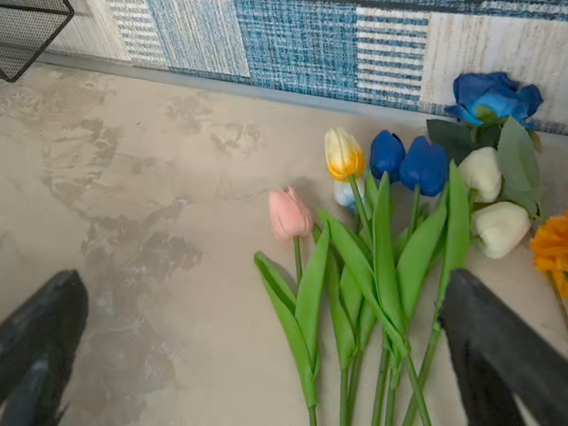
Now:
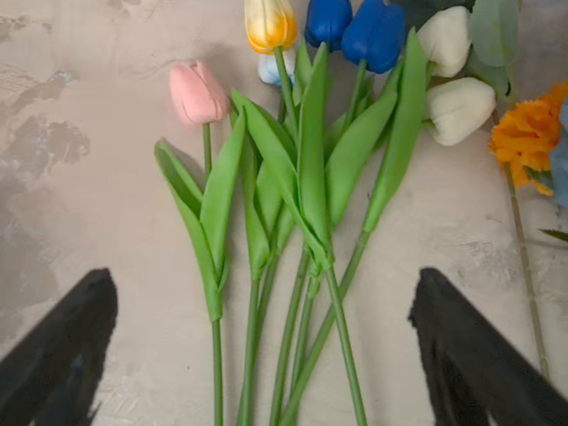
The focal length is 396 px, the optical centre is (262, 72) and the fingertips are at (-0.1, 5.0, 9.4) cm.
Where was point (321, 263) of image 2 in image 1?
[400, 351]
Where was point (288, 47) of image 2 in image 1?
[359, 175]
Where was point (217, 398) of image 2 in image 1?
out of view
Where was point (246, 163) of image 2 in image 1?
[330, 268]
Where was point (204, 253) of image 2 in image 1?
[299, 345]
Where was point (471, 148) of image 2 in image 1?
[518, 263]
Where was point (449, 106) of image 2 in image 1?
[490, 222]
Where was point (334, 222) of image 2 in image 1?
[408, 317]
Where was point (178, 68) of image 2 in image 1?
[275, 191]
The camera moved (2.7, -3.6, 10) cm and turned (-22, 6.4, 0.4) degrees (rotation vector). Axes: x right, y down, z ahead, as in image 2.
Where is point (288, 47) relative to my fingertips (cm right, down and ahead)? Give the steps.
Same point in image 1: (359, 175)
Lens distortion: small, but non-square pixels can throw off triangulation
Depth by eye ≈ 24.5 cm
Right of the camera = (x - centre x) · depth / focal length = (288 - 262) · 24.5 / 396 = 1.6 cm
Down from the camera = (y - centre y) · depth / focal length = (47 - 72) · 24.5 / 396 = -1.5 cm
From the fingertips = (right, down, depth) - fingertips = (1.6, -1.5, 24.5) - (-0.1, 5.0, 9.4) = (1.7, -6.5, 15.1) cm
Is that point where the fingertips would close? no
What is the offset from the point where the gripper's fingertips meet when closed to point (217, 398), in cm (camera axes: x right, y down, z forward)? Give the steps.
Same point in image 1: out of view, so can't triangulate
Depth by eye ≈ 21.1 cm
Right of the camera ≈ -2.4 cm
Down from the camera ≈ 16.4 cm
From the fingertips = (right, down, depth) - fingertips = (-2.4, 16.4, 21.1) - (-0.1, 5.0, 9.4) = (-2.3, 11.4, 11.7) cm
Is that point where the fingertips would close? no
